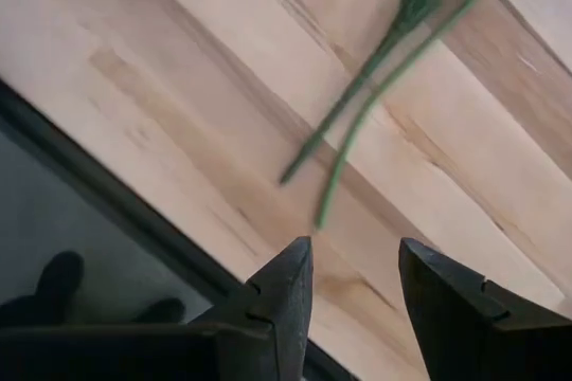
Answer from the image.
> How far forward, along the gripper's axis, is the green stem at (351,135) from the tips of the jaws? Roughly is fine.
Around 0.10 m
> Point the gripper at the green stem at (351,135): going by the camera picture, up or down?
Up
